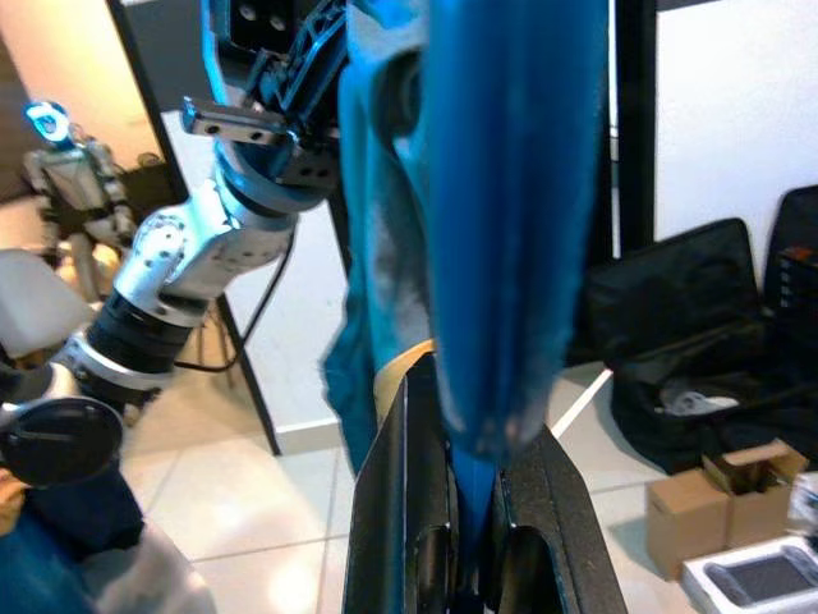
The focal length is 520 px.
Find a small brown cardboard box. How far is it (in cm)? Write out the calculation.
Location: (685, 505)
Edges: (688, 471), (688, 558)
Size in pixels = 558 - 471 = 87 px
Actual size ≈ 15.6 cm
Depth = focal length × actual size / size in pixels = 520 × 15.6 / 87 = 93.2 cm
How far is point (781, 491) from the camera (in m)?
0.92
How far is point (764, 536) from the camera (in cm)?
94.3
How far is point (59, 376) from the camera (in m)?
0.34
